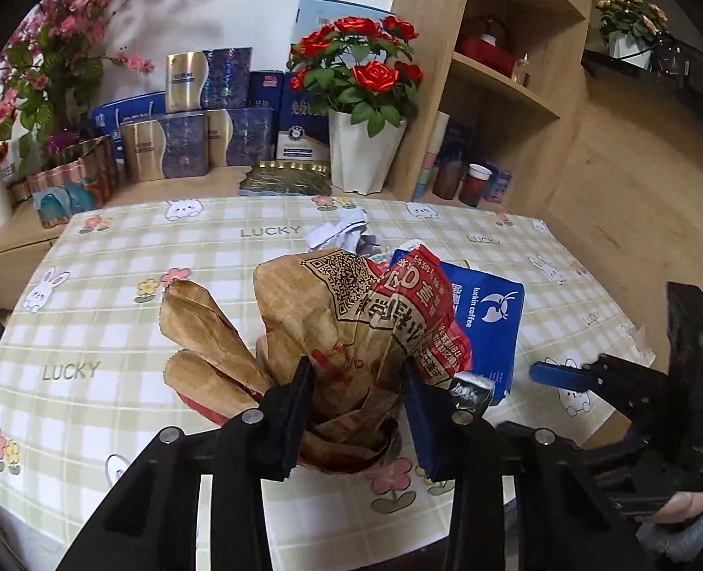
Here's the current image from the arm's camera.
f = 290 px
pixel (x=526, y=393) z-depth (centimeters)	27.1
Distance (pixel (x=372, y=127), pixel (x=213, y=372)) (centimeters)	46.8
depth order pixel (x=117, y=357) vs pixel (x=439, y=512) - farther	pixel (x=117, y=357)
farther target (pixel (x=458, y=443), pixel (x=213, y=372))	pixel (x=213, y=372)
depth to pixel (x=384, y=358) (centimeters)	10.7
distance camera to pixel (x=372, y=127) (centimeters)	44.6
